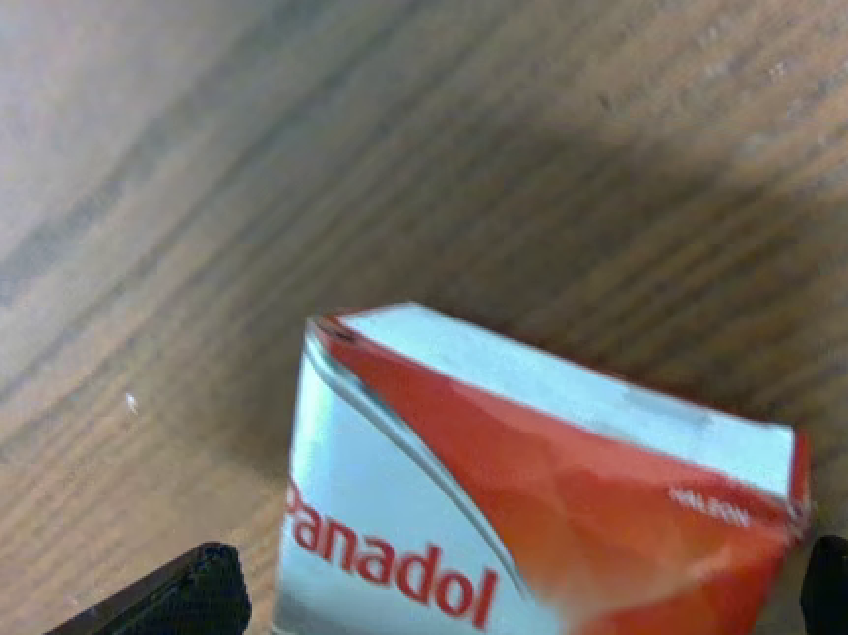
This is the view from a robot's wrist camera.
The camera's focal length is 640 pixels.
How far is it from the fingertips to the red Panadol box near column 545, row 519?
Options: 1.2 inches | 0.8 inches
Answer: 0.8 inches
